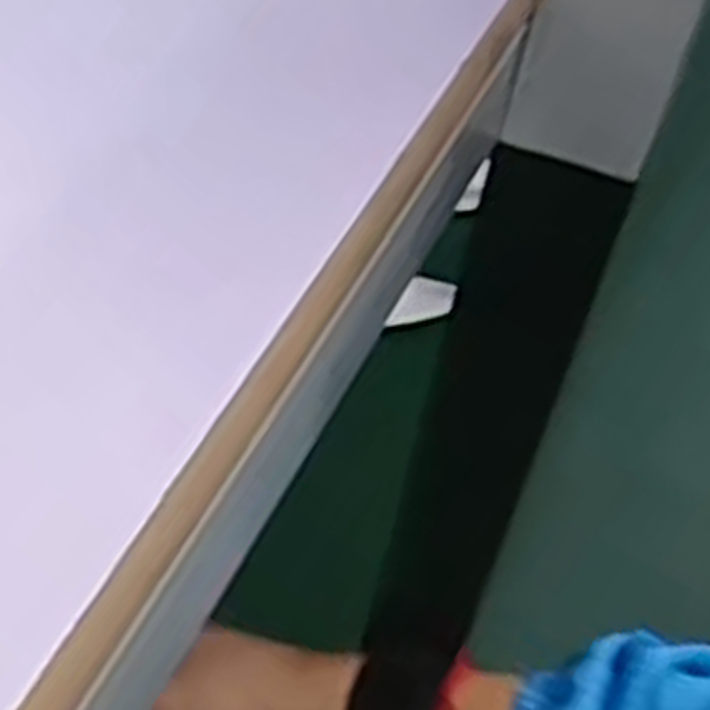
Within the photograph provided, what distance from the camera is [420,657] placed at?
531mm

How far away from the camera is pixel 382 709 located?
0.529 m

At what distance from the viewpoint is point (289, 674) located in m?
0.541

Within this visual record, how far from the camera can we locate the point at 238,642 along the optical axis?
57.1cm

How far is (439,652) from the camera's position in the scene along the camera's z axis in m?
0.530

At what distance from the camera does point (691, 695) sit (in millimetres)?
450

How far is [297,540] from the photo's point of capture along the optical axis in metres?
0.609

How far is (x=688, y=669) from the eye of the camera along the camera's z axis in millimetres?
468

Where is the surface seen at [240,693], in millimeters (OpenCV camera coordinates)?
(-50, 141, 538)

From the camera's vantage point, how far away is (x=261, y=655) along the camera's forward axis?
0.557 m
